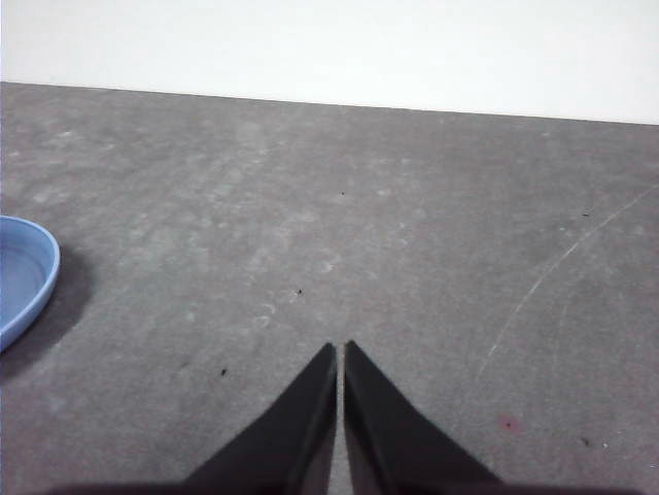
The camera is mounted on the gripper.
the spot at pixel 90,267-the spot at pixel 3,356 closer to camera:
the spot at pixel 3,356
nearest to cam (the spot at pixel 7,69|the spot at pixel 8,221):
the spot at pixel 8,221
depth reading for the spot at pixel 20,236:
34.6 cm
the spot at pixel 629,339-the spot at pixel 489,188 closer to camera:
the spot at pixel 629,339
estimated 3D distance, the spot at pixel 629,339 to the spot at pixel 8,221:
43.8 cm
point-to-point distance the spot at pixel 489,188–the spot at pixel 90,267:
37.2 cm
